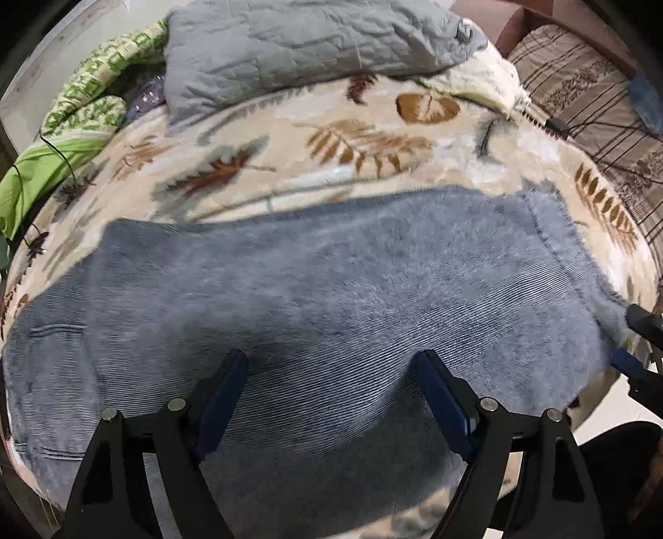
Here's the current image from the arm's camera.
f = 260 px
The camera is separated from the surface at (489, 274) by 13cm.
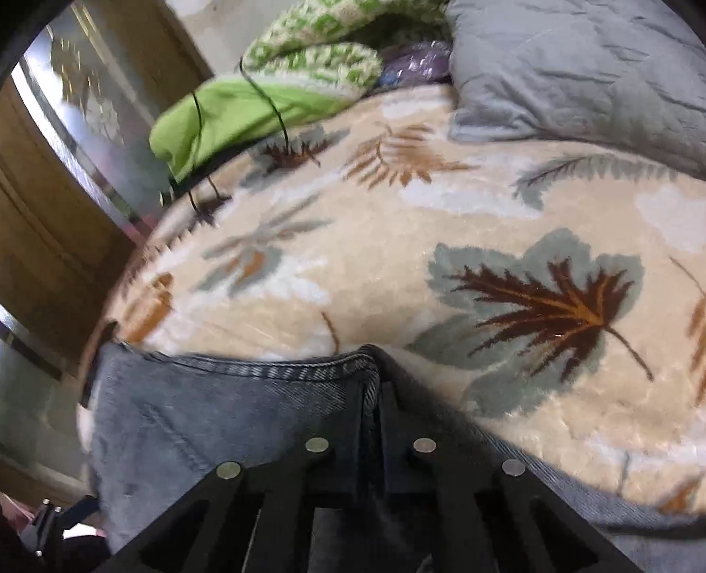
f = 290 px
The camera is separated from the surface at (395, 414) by 9cm.
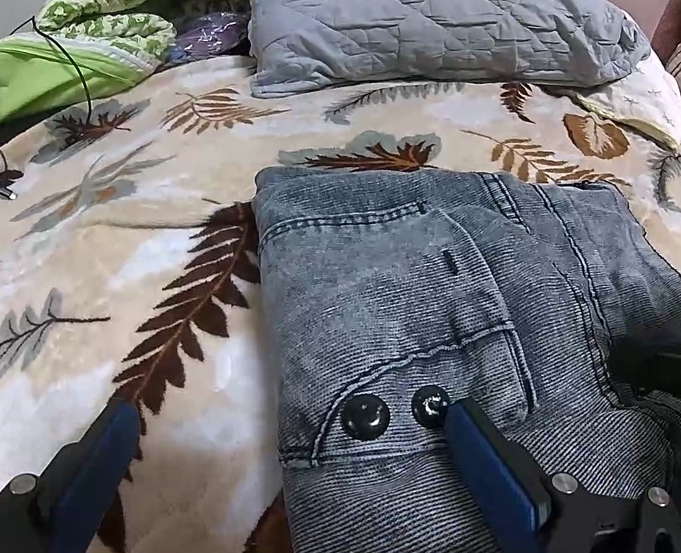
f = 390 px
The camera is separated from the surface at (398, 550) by 9cm.
